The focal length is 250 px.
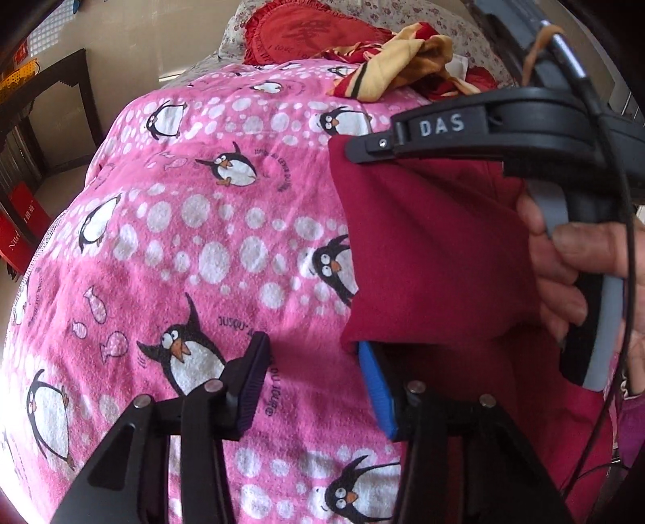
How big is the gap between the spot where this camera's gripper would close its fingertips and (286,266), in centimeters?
4.5

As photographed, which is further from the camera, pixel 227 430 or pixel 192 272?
pixel 192 272

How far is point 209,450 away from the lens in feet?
0.159

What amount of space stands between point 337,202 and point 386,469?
177mm

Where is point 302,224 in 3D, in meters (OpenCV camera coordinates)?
(-0.006, -0.033, 0.156)

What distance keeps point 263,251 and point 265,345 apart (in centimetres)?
5.8

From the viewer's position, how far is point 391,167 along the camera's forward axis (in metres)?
0.138

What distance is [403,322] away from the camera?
105mm

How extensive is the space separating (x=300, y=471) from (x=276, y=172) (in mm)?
194

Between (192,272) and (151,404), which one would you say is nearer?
(151,404)

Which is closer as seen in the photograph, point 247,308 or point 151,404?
point 151,404

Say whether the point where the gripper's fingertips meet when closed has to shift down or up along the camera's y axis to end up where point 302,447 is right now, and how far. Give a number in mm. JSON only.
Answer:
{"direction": "down", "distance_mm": 51}

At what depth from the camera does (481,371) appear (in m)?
0.106

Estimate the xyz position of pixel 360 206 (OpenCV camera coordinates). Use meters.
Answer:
(0.028, -0.041, 0.138)

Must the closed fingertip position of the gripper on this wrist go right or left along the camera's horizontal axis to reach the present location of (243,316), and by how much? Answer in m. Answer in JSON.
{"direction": "left", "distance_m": 0.036}

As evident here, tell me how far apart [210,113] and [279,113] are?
0.068 m

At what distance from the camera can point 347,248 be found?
158mm

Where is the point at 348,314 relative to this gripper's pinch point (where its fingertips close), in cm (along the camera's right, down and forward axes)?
(2.1, -1.3, 0.9)

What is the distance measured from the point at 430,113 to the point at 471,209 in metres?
0.109

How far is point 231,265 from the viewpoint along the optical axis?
134 mm

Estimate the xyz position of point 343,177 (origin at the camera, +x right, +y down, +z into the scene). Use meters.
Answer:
(0.021, -0.066, 0.153)

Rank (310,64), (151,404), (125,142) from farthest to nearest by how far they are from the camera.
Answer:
(310,64)
(125,142)
(151,404)

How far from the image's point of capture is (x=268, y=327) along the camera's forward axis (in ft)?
0.414

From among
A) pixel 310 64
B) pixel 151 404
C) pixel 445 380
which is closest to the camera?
pixel 151 404

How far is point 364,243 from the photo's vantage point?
0.130 m

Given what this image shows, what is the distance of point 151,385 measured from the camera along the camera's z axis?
9.5cm

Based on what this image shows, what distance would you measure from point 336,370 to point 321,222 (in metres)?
0.094
